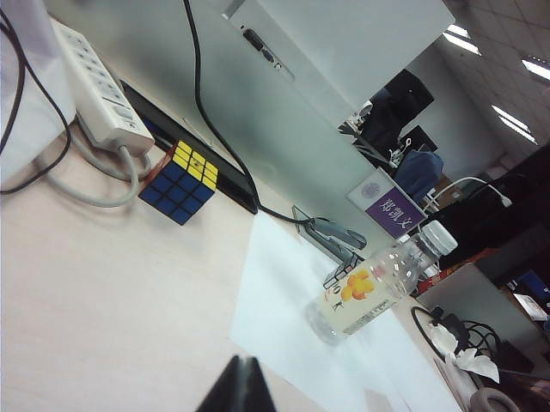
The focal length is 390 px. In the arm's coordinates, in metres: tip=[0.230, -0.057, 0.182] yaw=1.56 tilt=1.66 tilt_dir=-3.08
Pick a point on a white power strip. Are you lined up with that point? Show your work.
White power strip: pixel (115, 126)
Where the gripper would land, going straight down: below the picture
Gap right in the picture ≈ -0.114 m
Gap up in the picture ≈ 0.314 m
Picture right, in the arm's axes = (cos(yaw), sin(yaw)) = (cos(1.56), sin(1.56)) = (0.011, 1.000)
Picture up, in the arm's axes = (-sin(yaw), cos(yaw)) = (-1.000, 0.011)
Move = gap right · picture right + gap up · picture up = -0.114 · (0.011, 1.000) + 0.314 · (-1.000, 0.011) = (-0.315, -0.111) m
New position = tip + move = (0.230, -0.057) + (-0.315, -0.111) = (-0.085, -0.168) m
Length of the move = √((-0.315)² + (-0.111)²) = 0.334 m
Lined up (within 0.02 m)? 0.334 ≥ 0.02, so no
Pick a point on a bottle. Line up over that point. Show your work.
Bottle: pixel (354, 299)
Where the gripper would land, going straight down: below the picture
Gap right in the picture ≈ 0.219 m
Gap up in the picture ≈ 0.330 m
Picture right, in the arm's axes = (cos(yaw), sin(yaw)) = (cos(1.56), sin(1.56)) = (0.011, 1.000)
Picture up, in the arm's axes = (-sin(yaw), cos(yaw)) = (-1.000, 0.011)
Move = gap right · picture right + gap up · picture up = 0.219 · (0.011, 1.000) + 0.330 · (-1.000, 0.011) = (-0.328, 0.223) m
New position = tip + move = (0.230, -0.057) + (-0.328, 0.223) = (-0.098, 0.166) m
Length of the move = √((-0.328)² + 0.223²) = 0.397 m
Lined up before the move (within 0.02 m)? 0.397 ≥ 0.02, so no
